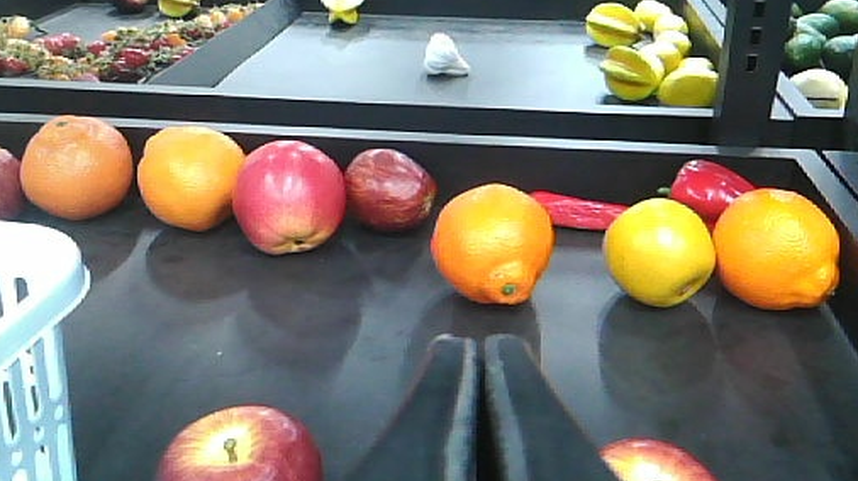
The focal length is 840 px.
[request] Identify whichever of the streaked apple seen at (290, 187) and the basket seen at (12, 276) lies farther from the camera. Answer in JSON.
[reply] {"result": "streaked apple"}
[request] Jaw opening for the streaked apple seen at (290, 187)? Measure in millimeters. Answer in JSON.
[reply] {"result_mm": 90}
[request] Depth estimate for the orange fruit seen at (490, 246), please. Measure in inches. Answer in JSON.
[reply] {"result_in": 23.8}
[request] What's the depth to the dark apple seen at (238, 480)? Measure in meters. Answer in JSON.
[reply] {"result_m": 0.381}
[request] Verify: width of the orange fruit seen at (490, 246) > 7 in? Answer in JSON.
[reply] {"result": false}
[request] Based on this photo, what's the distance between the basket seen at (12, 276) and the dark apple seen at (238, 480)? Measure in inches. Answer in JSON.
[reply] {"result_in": 6.3}
